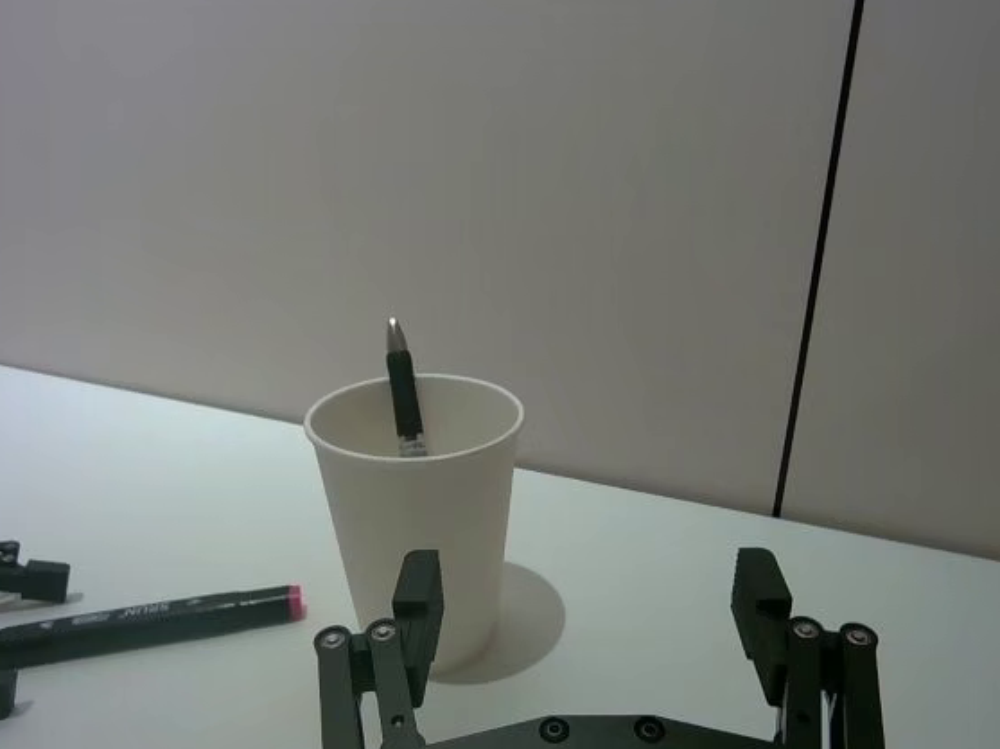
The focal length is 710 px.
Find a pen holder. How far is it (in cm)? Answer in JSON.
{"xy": [442, 502], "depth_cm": 26.6}
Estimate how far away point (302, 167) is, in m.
0.47
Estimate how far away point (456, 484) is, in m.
0.26
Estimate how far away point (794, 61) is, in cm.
34.7
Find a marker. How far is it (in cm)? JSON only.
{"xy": [148, 625], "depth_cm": 31.9}
